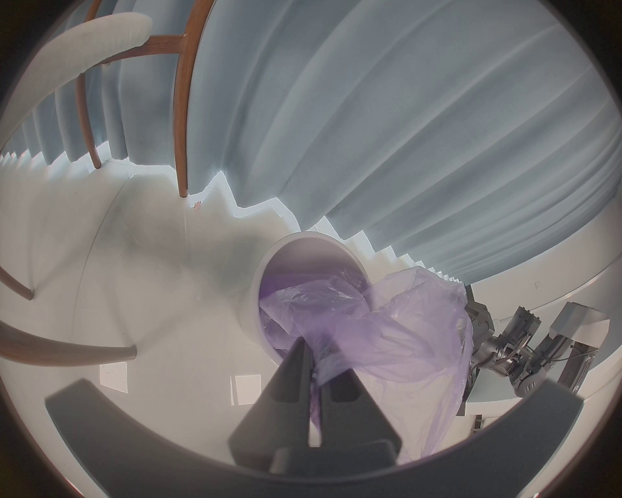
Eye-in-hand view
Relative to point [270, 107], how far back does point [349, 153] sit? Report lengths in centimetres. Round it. 9 centimetres
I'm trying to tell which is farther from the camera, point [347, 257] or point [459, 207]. Point [459, 207]
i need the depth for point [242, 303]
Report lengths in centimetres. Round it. 40 centimetres
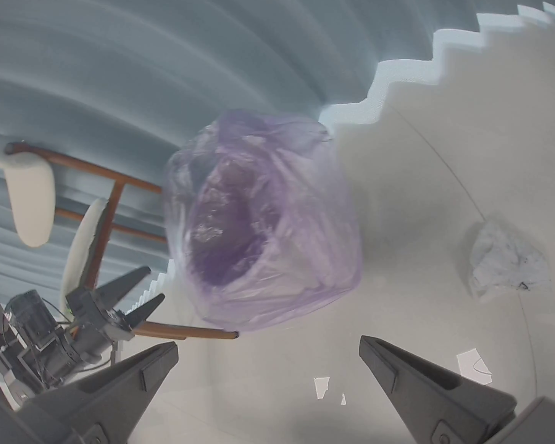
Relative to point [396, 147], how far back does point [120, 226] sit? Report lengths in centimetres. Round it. 29 centimetres
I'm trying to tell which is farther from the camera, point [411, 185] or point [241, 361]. Point [241, 361]
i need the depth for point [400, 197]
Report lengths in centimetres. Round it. 33 centimetres
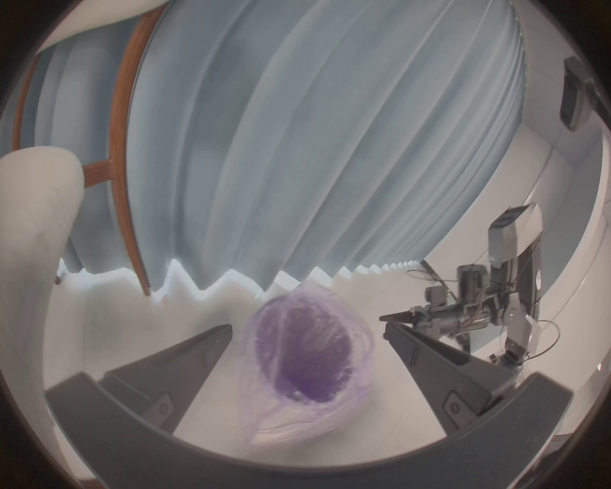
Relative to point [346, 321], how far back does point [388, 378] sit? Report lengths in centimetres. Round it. 20 centimetres
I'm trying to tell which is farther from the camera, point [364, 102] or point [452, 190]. Point [452, 190]
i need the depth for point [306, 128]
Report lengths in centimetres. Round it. 31 centimetres
